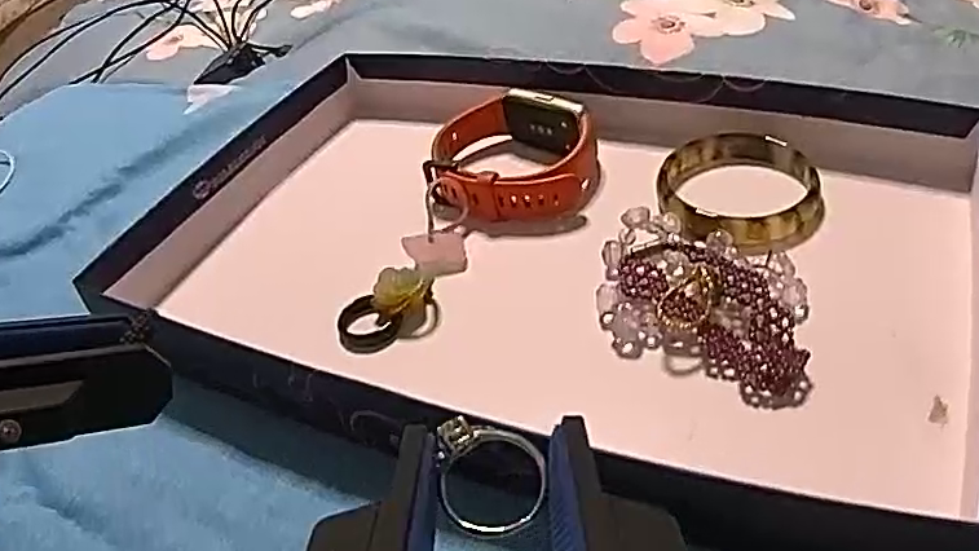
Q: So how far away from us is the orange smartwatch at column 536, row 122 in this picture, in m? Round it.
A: Roughly 0.33 m.
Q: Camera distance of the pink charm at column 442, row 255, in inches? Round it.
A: Roughly 11 in.
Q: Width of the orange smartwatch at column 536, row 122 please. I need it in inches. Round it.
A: Roughly 3 in.
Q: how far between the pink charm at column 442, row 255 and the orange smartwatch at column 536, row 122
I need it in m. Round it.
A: Roughly 0.08 m.
